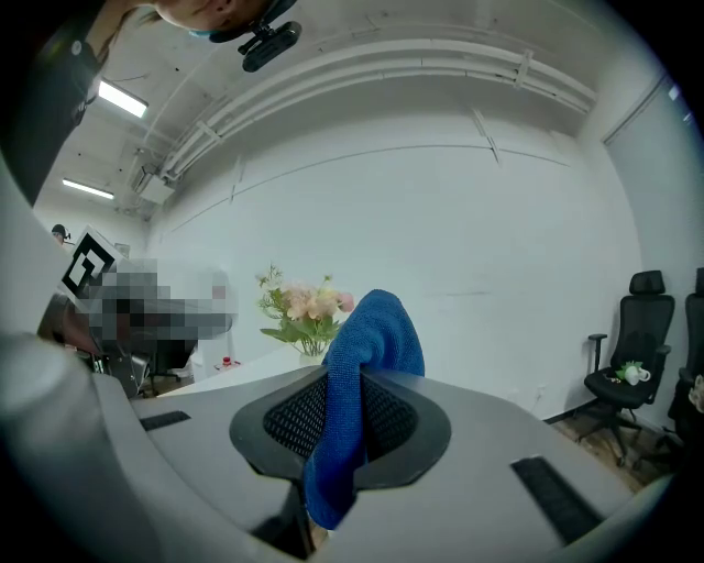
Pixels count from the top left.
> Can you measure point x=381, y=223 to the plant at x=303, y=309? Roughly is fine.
94 cm
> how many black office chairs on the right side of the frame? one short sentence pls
There are two black office chairs on the right.
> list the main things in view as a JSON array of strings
["blue cloth", "gripper jaws", "flowers", "office chairs", "ceiling lights", "black and white marker", "white wall", "ceiling pipes"]
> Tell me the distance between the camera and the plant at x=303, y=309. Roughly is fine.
25 cm
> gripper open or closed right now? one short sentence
The gripper is closed on a blue cloth.
